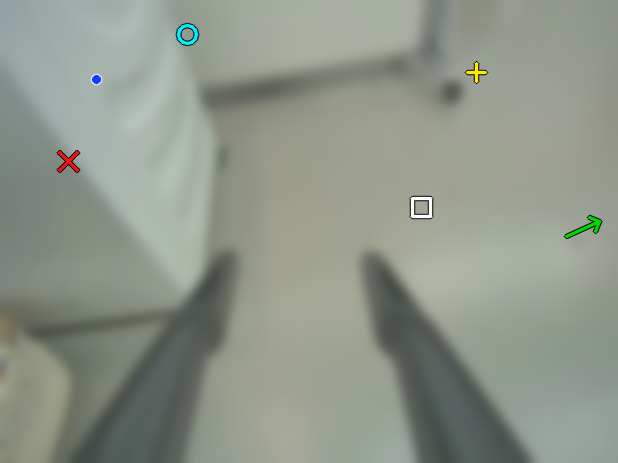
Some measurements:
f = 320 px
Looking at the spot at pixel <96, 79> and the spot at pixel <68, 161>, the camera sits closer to the spot at pixel <68, 161>.
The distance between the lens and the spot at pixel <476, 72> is 92.0 cm.
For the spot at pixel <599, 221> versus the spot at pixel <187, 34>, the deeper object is the spot at pixel <187, 34>.
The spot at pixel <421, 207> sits 60.8 cm from the camera.
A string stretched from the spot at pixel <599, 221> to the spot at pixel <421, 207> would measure 29.2 cm.
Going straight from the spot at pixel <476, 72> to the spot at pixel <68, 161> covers 103.4 cm.
